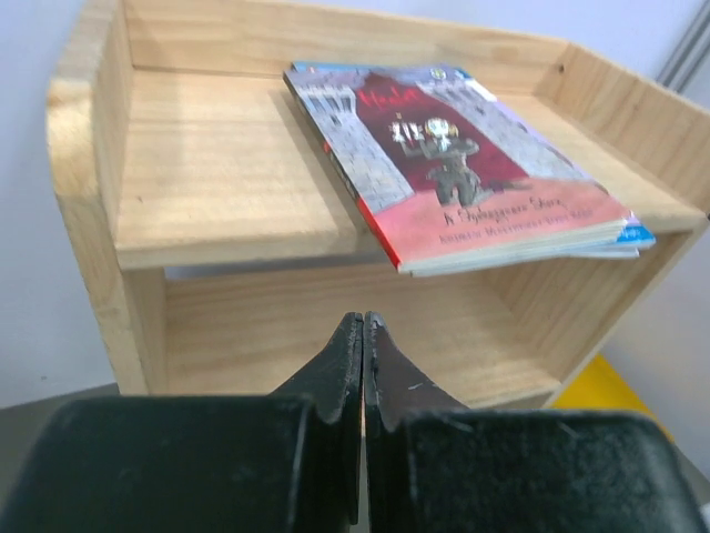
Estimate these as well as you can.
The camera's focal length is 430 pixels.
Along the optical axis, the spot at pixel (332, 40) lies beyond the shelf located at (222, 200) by 0.117 metres.
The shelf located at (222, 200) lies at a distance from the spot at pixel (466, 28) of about 0.271 metres.
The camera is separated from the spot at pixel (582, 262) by 0.406 metres.
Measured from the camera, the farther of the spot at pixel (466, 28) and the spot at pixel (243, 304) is the spot at pixel (243, 304).
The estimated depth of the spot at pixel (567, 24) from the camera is 0.492 metres.
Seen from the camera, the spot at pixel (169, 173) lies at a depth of 0.218 metres.
